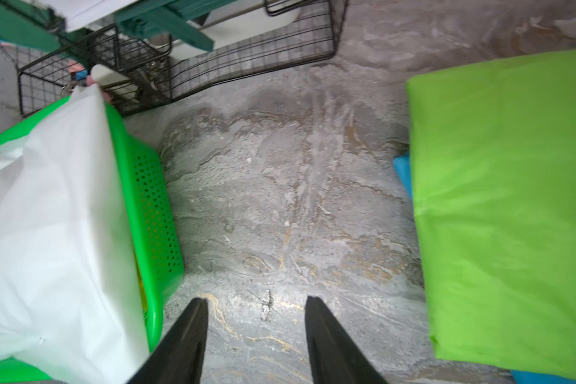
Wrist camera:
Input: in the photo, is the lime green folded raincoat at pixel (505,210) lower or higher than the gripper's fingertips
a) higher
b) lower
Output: a
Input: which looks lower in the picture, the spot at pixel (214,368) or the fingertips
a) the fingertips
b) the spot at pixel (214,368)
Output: b
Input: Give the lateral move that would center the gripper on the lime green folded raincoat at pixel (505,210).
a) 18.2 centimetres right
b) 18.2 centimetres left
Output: a
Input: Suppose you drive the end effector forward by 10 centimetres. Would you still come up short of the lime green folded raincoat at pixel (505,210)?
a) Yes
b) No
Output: b
